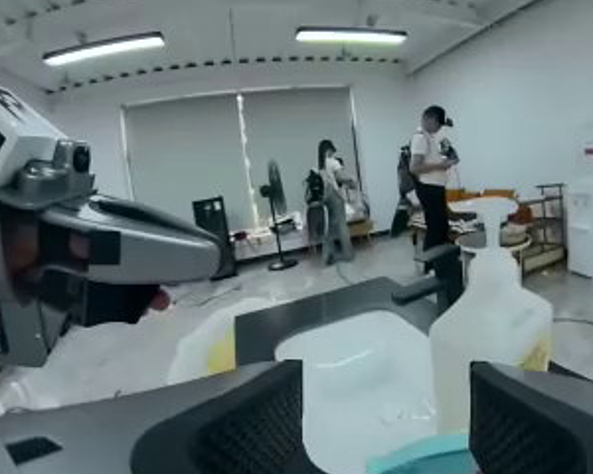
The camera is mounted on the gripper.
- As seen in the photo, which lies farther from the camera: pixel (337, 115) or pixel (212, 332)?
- Pixel (337, 115).
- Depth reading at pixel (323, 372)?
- Around 2.0 feet.
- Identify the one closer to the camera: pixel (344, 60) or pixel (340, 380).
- Pixel (340, 380).
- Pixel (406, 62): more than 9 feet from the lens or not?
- Yes.
